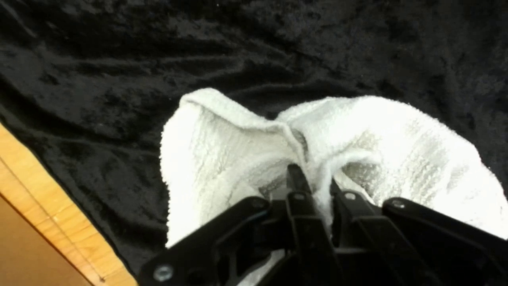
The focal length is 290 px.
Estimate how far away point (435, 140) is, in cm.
14.9
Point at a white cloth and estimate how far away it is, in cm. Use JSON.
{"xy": [364, 140], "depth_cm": 15.1}
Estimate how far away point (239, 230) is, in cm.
10.5
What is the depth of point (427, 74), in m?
0.17
